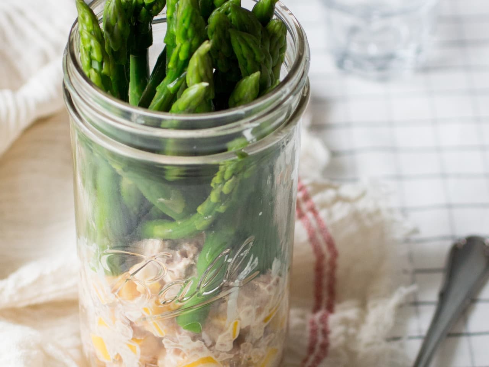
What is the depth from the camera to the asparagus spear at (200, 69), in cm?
44.6
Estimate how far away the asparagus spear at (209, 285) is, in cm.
48.9
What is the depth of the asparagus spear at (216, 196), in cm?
47.3
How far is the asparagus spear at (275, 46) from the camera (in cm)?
48.1
